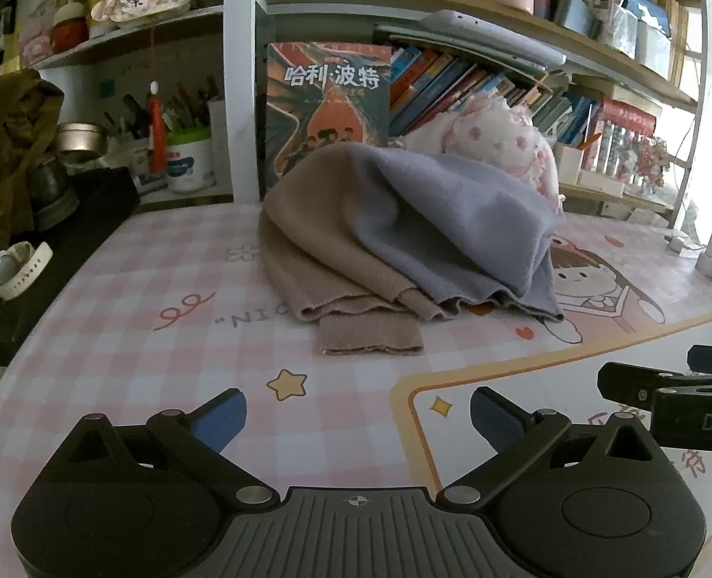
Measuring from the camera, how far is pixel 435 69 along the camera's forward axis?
492 millimetres

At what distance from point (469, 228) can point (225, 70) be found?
1.212ft

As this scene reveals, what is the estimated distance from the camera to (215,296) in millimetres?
297

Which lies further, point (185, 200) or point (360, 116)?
point (185, 200)

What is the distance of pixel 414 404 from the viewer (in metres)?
0.210

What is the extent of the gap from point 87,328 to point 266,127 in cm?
32.7

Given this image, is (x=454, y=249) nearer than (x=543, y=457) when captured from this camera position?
No

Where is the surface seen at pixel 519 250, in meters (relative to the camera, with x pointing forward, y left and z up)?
(0.271, -0.135, 0.033)

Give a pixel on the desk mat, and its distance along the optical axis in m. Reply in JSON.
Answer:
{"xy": [121, 311], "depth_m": 0.272}

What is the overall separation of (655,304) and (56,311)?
2.205 ft

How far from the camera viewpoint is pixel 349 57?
400 millimetres

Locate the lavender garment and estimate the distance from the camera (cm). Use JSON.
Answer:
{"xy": [453, 216], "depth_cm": 28.2}

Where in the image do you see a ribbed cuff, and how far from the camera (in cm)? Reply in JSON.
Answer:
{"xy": [373, 341], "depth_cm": 24.8}

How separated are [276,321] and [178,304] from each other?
95mm

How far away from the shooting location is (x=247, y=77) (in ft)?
1.283

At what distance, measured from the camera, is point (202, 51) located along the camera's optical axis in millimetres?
566

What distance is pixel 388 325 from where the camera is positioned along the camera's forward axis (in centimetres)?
26.2

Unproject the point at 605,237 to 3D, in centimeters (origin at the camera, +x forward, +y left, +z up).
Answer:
(47.1, -40.6, 8.8)

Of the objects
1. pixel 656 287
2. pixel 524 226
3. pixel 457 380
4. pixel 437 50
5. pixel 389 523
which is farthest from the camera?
pixel 437 50

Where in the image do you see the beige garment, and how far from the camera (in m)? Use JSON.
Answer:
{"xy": [311, 244], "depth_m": 0.314}

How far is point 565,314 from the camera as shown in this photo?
0.293 m
